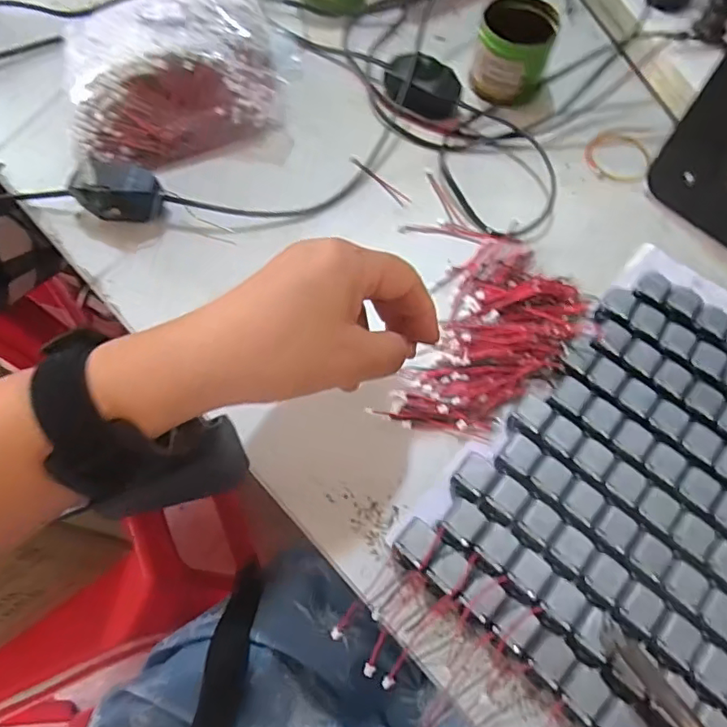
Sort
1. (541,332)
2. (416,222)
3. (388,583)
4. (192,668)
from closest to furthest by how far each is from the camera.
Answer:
1. (388,583)
2. (541,332)
3. (416,222)
4. (192,668)

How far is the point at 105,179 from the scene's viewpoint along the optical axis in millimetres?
362

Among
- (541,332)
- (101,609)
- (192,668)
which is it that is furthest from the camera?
(101,609)

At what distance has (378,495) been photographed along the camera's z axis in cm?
30.4

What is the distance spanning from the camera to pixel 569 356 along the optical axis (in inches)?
12.51

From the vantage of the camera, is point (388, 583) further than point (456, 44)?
No

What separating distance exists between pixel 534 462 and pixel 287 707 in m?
0.255

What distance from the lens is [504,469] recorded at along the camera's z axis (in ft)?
0.977

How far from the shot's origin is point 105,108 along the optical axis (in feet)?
1.232

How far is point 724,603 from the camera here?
10.44 inches

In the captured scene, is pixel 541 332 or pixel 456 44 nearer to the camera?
pixel 541 332

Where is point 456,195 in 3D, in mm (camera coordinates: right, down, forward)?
(65, -117, 384)

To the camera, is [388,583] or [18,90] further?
[18,90]

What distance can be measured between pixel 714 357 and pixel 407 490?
0.194 m

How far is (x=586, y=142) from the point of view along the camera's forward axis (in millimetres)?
405

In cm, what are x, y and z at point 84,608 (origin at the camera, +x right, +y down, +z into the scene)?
(-27.9, 24.6, 56.5)

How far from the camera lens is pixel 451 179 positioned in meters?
0.388

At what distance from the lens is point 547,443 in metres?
0.299

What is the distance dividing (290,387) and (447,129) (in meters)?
0.271

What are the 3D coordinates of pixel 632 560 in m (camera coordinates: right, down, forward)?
(0.133, 0.097, 0.273)

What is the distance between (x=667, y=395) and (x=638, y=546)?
0.087 m

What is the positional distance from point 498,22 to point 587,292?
8.23 inches

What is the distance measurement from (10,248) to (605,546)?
676 mm
